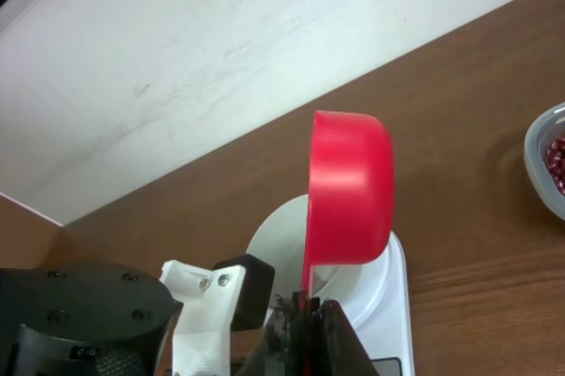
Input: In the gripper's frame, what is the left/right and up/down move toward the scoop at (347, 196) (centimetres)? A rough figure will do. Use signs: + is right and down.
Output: 1, -2
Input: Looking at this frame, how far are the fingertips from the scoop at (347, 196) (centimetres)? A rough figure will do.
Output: 3
